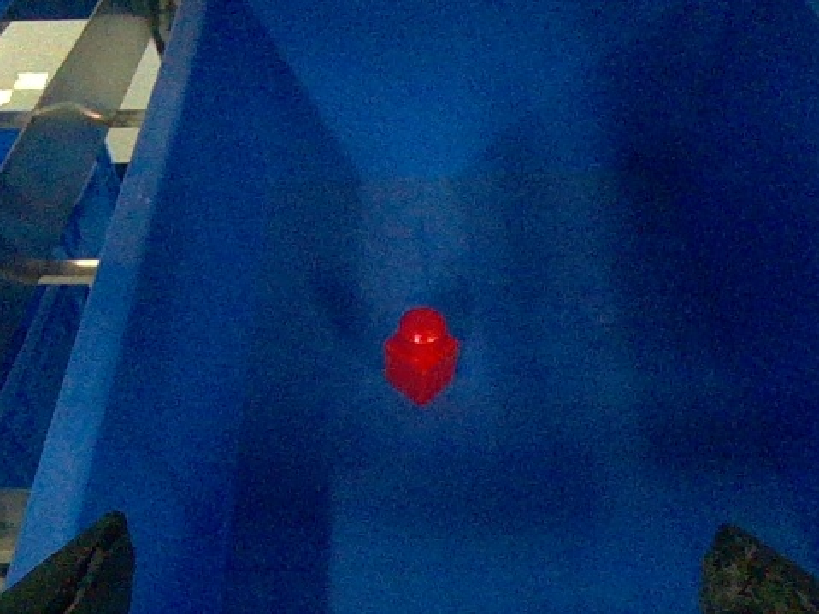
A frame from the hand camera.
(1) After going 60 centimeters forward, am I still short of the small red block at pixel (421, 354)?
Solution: no
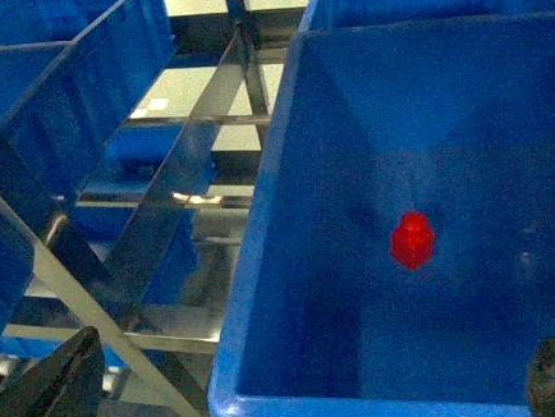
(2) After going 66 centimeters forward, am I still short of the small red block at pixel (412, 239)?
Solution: no
